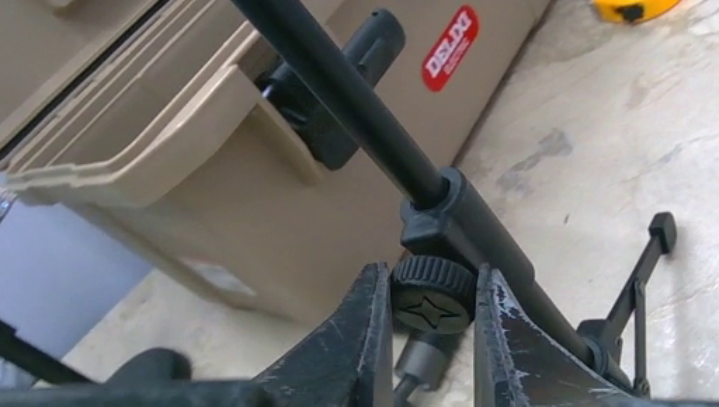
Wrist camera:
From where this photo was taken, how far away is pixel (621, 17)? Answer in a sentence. In this image, the depth of pixel (621, 17) is roughly 42.7 cm.
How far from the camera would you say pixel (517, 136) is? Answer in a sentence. The image puts pixel (517, 136) at a depth of 41.9 cm.
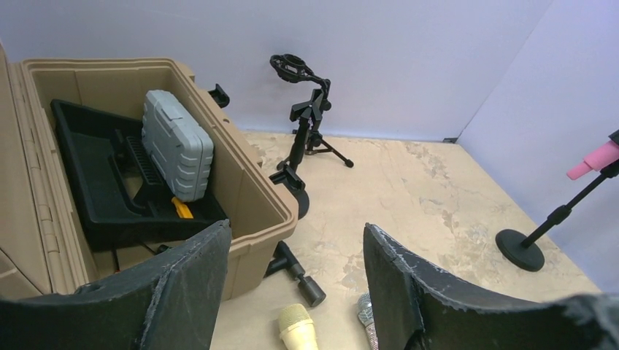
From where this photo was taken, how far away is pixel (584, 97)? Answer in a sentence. In this image, the depth of pixel (584, 97) is roughly 75.7 cm.
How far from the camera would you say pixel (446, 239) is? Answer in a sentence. The image puts pixel (446, 239) at a depth of 68.9 cm.
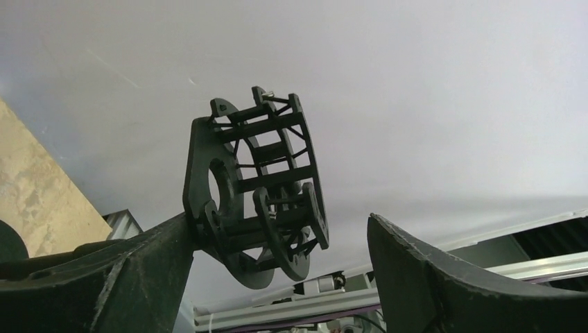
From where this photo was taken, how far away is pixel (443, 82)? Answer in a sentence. In this image, the depth of pixel (443, 82) is roughly 38.8 cm.
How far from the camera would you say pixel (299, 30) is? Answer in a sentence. The image puts pixel (299, 30) at a depth of 31.4 cm.
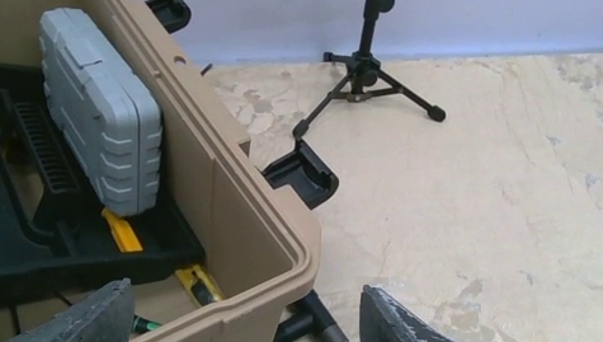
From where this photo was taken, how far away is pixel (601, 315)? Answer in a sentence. In this image, the depth of pixel (601, 315) is roughly 53.7 cm.
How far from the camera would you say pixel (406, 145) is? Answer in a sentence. The image puts pixel (406, 145) at a depth of 67.0 cm.
